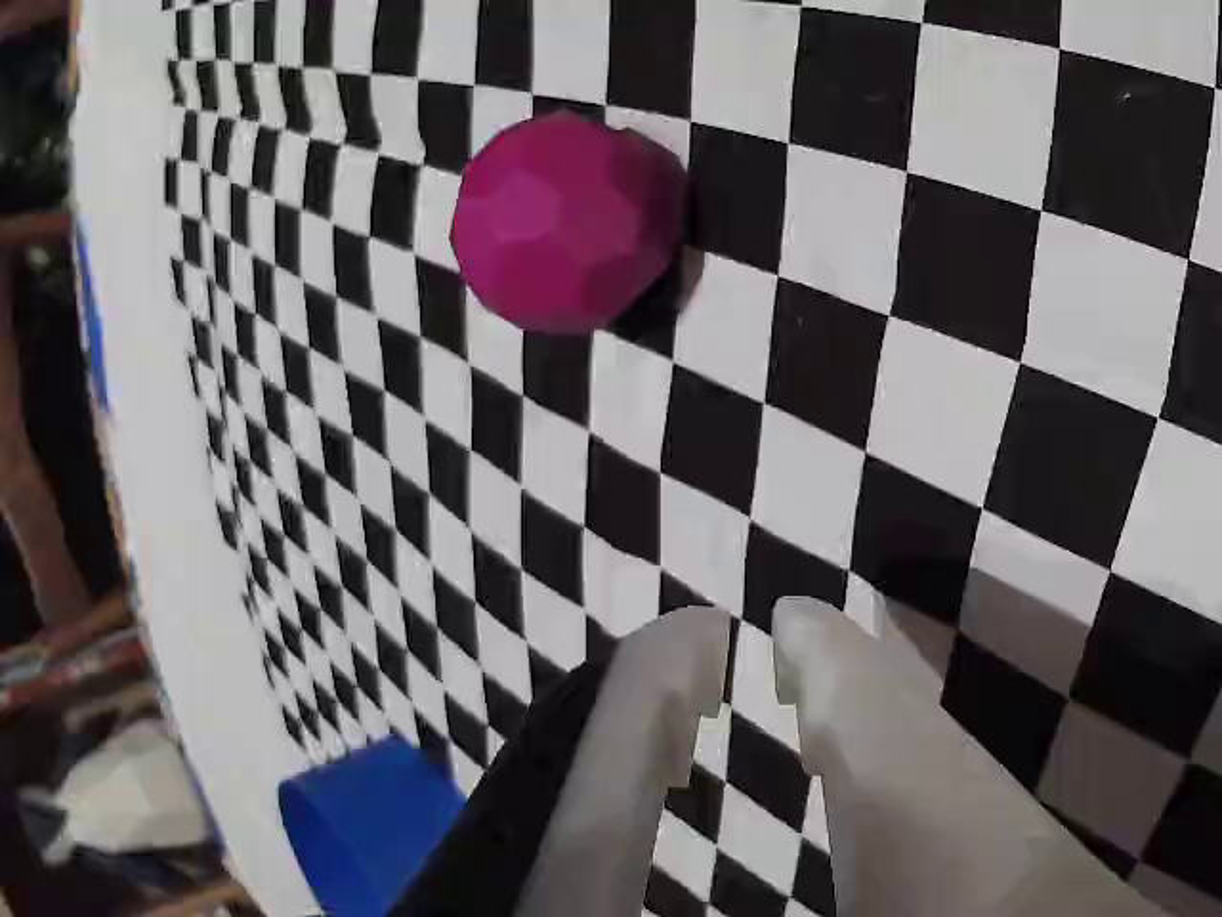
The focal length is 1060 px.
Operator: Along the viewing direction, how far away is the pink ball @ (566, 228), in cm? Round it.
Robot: around 14 cm
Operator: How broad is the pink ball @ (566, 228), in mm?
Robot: around 33 mm
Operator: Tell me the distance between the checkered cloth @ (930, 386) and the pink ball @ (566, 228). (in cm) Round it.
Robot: around 5 cm
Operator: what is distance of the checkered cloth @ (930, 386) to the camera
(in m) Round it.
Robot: around 0.13 m
